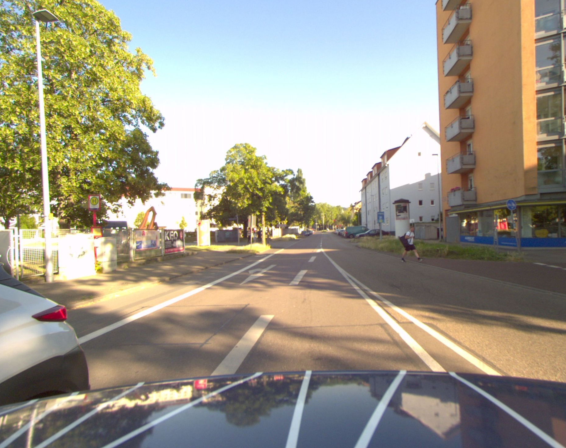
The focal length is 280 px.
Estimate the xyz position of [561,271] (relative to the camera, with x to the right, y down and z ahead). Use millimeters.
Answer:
(10098, 1713, 9112)

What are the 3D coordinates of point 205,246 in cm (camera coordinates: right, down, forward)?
(-722, 218, 2762)

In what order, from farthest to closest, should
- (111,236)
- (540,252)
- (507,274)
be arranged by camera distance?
(540,252)
(111,236)
(507,274)

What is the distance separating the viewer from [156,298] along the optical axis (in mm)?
8109

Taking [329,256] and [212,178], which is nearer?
[329,256]

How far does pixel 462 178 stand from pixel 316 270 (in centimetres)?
1821

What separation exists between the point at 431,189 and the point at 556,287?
42.3 meters

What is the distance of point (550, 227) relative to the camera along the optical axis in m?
17.7

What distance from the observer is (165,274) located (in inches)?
469

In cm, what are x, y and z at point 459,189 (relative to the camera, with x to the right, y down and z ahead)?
(1378, -269, 2056)

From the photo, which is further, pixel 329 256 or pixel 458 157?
pixel 458 157

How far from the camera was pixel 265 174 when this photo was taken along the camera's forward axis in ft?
78.3

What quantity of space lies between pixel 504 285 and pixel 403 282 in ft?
9.31

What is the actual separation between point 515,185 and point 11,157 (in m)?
26.2

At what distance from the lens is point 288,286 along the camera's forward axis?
871 cm

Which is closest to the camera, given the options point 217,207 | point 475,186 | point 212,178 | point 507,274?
point 507,274

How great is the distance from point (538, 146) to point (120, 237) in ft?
71.6

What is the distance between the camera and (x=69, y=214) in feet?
47.1

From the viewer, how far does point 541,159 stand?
15.1 metres

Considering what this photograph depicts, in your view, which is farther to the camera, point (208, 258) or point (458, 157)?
point (458, 157)

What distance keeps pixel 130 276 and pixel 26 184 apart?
24.3 ft

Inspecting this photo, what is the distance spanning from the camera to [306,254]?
64.8 feet

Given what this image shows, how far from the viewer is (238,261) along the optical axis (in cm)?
1756
